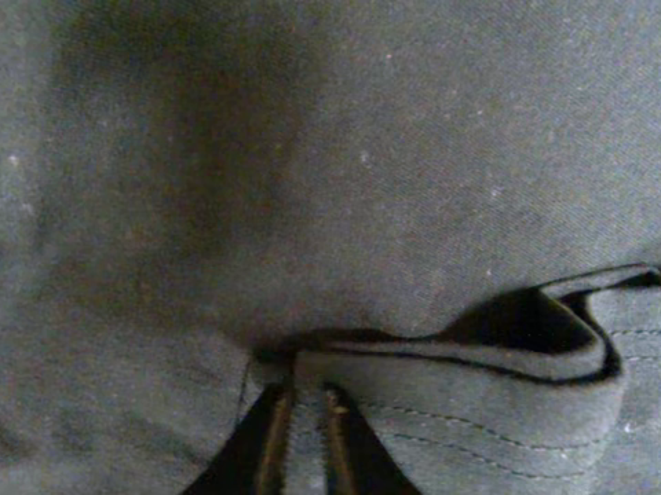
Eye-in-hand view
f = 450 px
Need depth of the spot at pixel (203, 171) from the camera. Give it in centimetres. 9.6
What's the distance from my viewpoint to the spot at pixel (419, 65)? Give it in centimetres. 9.4
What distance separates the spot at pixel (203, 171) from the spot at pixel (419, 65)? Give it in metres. 0.051
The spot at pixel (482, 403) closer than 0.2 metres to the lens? yep
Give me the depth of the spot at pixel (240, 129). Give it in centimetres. 9.4
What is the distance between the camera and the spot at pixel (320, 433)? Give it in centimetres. 10.0
